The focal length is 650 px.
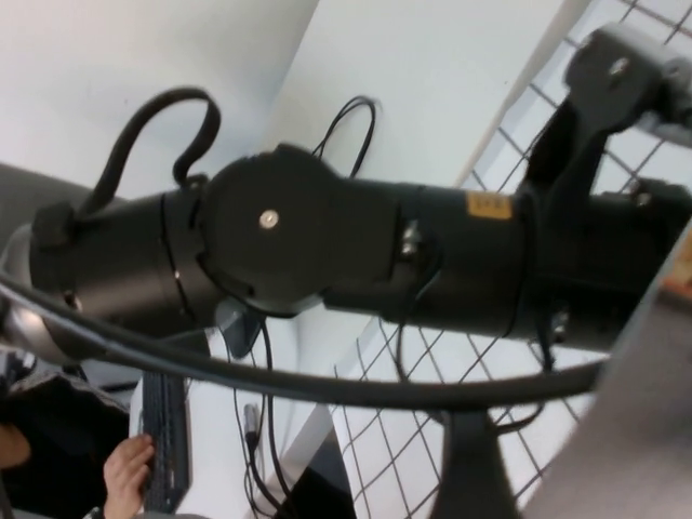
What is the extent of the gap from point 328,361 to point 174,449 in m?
0.47

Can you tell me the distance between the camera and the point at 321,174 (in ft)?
0.80

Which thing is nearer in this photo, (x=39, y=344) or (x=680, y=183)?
(x=39, y=344)

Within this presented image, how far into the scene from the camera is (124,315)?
246 millimetres

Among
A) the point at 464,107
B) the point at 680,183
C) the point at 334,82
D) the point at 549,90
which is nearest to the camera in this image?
the point at 680,183

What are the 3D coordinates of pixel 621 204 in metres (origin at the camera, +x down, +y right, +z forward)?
(-0.024, 0.098, 0.234)

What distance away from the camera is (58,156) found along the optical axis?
1190 millimetres

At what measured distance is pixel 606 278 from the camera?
22.8cm

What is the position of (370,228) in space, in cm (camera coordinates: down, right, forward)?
(-1.6, 1.0, 23.8)

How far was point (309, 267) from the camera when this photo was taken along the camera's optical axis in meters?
0.24

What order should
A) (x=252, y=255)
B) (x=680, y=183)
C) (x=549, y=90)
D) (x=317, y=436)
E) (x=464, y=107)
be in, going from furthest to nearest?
1. (x=317, y=436)
2. (x=464, y=107)
3. (x=549, y=90)
4. (x=680, y=183)
5. (x=252, y=255)

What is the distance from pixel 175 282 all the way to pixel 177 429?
0.89 metres

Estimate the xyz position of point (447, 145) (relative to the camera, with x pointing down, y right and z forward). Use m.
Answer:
(-0.118, 0.095, 0.606)

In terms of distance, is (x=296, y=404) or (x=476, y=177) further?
(x=296, y=404)

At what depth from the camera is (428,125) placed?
64.4cm

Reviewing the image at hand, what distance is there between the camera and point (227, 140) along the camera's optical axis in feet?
4.09

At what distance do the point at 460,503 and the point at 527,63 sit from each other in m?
0.51

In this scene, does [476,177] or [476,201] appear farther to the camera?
[476,177]

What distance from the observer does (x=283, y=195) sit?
0.24 metres

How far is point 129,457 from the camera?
1132mm

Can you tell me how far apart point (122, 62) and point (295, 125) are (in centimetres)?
32.9

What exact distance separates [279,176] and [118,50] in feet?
3.16

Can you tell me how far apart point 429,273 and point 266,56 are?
1.00 m
